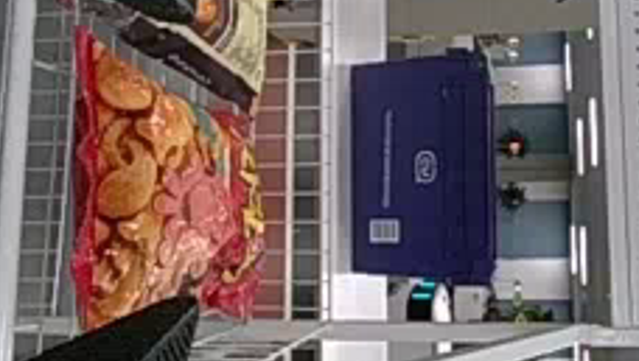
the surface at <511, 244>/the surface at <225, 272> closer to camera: The surface at <225, 272>
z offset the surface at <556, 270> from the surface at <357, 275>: 5.71m
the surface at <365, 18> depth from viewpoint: 1.59m
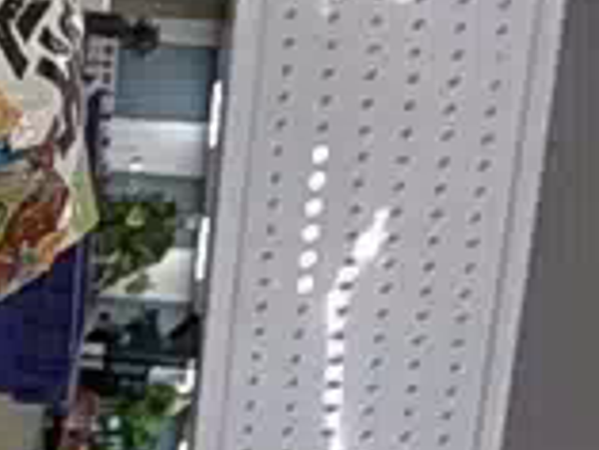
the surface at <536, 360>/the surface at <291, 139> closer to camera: The surface at <291, 139>
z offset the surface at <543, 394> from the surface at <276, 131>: 2.53m
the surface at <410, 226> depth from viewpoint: 0.53m
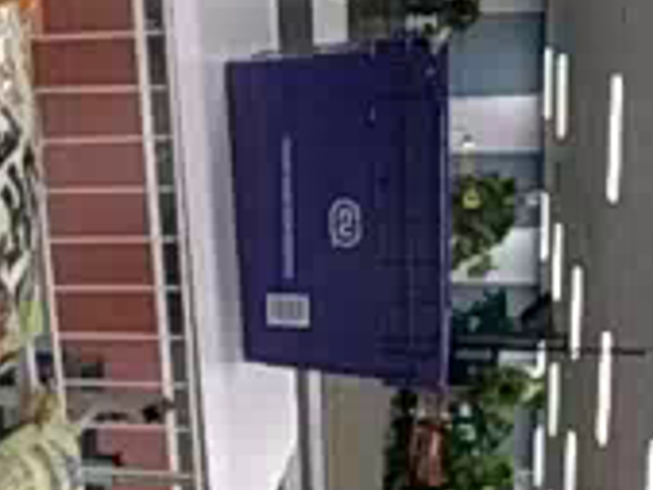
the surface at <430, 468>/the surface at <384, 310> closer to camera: The surface at <384, 310>
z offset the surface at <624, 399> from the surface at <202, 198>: 5.87m
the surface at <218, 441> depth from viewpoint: 1.26m
